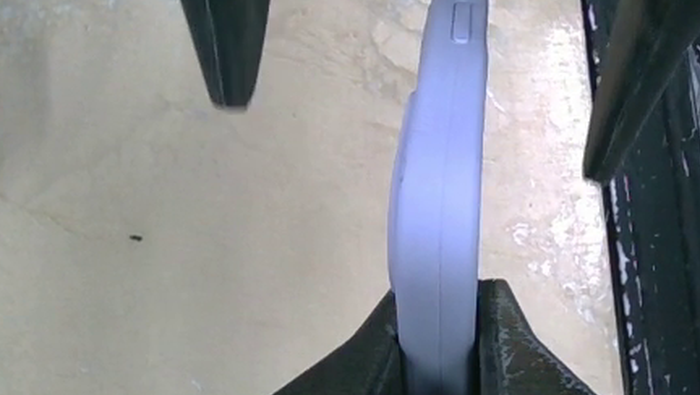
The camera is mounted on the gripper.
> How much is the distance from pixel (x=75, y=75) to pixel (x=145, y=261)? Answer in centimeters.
Roughly 11.7 cm
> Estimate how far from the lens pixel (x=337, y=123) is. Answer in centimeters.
Roughly 42.2 cm
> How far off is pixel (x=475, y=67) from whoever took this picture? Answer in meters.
Roughly 0.118 m
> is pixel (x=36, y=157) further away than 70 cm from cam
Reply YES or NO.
NO
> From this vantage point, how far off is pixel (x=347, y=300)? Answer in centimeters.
Roughly 40.5 cm
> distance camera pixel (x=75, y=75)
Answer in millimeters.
Roughly 437 mm
